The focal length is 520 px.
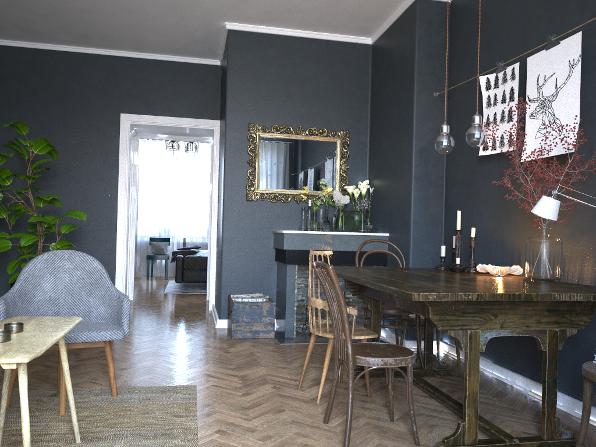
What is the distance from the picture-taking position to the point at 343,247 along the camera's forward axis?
4.71 metres

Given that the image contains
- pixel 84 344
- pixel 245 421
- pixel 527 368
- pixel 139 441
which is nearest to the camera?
pixel 139 441

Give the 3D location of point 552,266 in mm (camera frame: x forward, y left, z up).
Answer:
(2678, -1322, -179)

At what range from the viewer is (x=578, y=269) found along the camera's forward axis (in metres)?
2.84

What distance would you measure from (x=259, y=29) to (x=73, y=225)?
266 cm

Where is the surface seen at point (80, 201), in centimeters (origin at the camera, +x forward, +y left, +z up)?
(590, 249, 35)

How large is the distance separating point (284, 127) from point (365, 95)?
36.8 inches

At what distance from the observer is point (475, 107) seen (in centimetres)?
394

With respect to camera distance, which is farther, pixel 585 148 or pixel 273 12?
pixel 273 12

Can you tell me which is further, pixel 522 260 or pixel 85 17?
pixel 85 17

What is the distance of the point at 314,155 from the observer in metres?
5.26

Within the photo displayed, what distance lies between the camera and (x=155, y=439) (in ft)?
7.55

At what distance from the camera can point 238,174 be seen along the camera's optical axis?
5122 millimetres

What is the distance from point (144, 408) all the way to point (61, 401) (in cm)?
40

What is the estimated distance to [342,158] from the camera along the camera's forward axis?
17.5ft

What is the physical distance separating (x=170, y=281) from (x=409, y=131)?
20.6ft

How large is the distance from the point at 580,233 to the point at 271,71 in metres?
3.39

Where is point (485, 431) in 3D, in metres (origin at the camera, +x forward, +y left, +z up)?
(2.43, -0.88, -0.94)

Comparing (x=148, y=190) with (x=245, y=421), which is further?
(x=148, y=190)

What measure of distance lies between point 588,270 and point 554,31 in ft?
4.74

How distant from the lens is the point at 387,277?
2732 mm

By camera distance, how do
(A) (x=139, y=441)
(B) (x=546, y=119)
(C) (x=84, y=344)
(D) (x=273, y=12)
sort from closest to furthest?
(A) (x=139, y=441) → (C) (x=84, y=344) → (B) (x=546, y=119) → (D) (x=273, y=12)

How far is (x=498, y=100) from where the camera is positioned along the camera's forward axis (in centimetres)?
348
